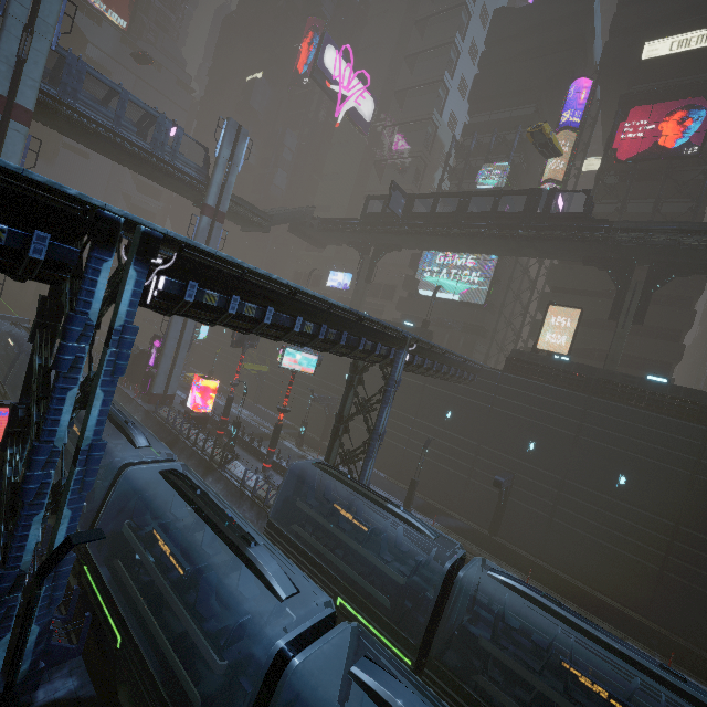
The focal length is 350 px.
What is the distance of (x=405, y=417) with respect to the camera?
106 ft

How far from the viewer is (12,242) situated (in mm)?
6770

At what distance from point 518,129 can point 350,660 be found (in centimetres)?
4889

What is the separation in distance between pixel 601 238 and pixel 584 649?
25504mm

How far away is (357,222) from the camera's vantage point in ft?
131

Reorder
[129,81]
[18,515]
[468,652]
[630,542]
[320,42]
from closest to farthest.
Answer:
[18,515], [468,652], [630,542], [320,42], [129,81]

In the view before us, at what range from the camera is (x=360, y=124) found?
59.7 meters

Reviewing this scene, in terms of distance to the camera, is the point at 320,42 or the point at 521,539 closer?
the point at 521,539

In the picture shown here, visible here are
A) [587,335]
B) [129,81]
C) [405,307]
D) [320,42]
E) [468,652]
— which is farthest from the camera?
[129,81]

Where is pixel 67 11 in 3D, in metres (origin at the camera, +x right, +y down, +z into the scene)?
(-59.22, -70.91, 73.31)

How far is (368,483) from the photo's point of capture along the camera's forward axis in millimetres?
19406

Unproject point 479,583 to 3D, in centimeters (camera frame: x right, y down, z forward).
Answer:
(703, 1280, 1964)

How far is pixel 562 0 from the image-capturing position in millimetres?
40406

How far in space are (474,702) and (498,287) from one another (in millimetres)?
39586

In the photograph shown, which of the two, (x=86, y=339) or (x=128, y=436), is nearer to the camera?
(x=86, y=339)

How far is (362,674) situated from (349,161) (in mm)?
69603

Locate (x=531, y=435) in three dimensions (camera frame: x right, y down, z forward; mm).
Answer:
(13248, 6111, 26250)

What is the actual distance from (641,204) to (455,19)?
4464cm

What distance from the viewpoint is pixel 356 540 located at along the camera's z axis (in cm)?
1424

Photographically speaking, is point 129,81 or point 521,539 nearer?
point 521,539

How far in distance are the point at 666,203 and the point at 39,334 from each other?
46438 millimetres

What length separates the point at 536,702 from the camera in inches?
448

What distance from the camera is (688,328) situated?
30.4m
